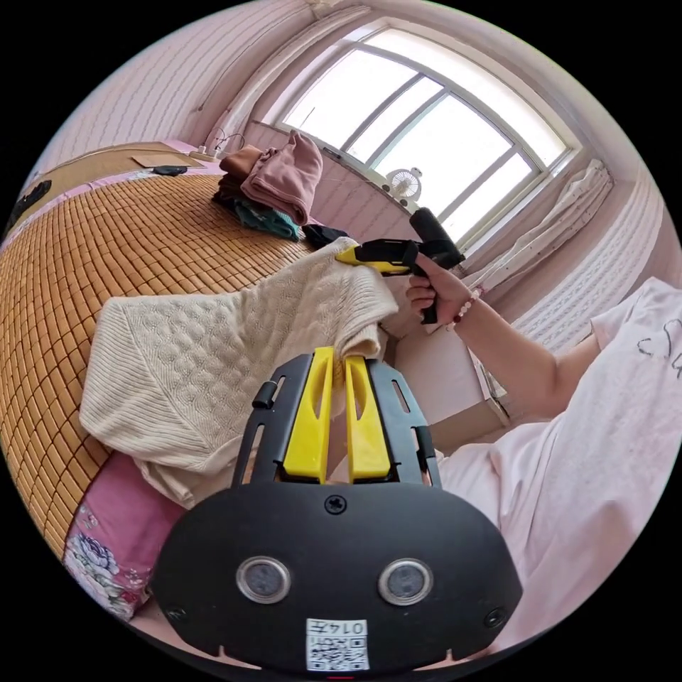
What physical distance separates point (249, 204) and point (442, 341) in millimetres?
1458

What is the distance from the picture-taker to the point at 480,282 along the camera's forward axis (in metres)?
1.300

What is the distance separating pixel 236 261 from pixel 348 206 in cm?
140.0

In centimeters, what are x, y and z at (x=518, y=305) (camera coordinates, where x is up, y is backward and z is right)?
(34.3, -124.5, 143.7)

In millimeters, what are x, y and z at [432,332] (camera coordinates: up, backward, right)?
(121, -1625, 761)

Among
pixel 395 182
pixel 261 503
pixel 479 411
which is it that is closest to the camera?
pixel 261 503

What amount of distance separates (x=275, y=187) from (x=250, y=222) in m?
0.155

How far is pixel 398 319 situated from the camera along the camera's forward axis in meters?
1.948

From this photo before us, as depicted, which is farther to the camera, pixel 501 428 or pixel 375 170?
pixel 375 170

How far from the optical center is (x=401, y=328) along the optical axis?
6.599ft

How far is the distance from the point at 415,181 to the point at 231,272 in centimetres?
162.9

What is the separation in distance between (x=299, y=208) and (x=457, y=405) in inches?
44.73

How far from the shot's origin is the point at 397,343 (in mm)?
2084

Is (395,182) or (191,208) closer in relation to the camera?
(191,208)

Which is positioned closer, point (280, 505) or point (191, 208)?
point (280, 505)

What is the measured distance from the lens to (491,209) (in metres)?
1.277

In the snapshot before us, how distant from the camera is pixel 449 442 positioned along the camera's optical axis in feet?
3.381

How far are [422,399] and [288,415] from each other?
1.277 metres

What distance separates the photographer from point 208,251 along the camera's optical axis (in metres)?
0.423

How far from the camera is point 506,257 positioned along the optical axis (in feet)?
3.868

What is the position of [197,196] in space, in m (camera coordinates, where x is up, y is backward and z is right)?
(0.595, -0.523, -0.578)

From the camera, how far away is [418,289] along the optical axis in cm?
27.8

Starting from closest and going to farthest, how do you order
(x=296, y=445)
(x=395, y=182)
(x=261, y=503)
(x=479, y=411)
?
(x=261, y=503) → (x=296, y=445) → (x=479, y=411) → (x=395, y=182)
